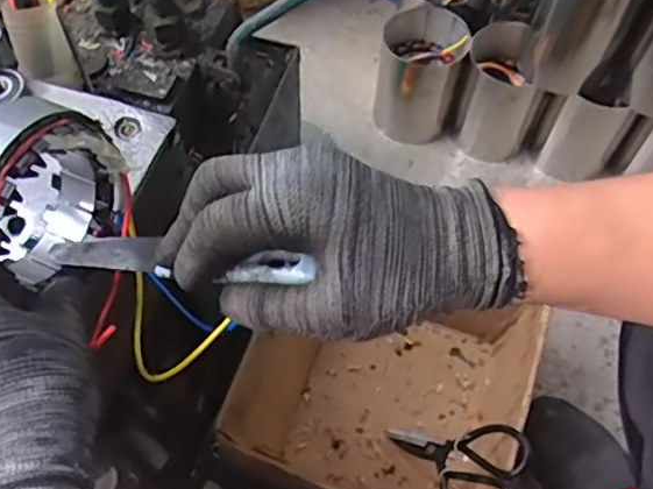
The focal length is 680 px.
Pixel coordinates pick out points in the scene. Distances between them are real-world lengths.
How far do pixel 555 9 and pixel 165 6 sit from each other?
1.592ft

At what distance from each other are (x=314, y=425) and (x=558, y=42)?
0.571 m

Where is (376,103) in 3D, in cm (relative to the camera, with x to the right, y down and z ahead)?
(7.9, -22.4, 108.1)

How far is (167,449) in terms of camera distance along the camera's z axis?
2.497 feet

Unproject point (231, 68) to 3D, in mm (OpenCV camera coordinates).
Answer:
(-91, -167, 645)

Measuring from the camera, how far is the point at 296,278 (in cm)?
30.3

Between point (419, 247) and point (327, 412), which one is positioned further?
point (327, 412)

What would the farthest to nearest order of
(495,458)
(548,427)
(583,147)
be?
(583,147), (548,427), (495,458)

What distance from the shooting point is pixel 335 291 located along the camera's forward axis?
0.289 metres

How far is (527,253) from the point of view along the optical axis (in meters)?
0.306

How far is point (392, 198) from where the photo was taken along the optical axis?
1.003ft

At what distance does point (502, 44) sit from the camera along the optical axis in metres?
1.030

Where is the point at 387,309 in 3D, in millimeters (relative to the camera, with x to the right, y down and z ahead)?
(27, 28, 298)

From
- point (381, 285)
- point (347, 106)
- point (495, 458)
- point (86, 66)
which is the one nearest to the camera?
point (381, 285)

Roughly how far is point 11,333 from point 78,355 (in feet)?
0.111

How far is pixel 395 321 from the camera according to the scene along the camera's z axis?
307 mm

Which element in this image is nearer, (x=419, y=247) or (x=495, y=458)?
(x=419, y=247)

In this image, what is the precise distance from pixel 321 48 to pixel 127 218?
856mm

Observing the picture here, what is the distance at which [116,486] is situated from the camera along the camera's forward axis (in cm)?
68.5

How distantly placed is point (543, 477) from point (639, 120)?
1.578 feet

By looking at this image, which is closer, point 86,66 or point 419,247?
point 419,247

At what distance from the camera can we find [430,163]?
1.067 metres

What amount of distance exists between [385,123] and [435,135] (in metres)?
0.084
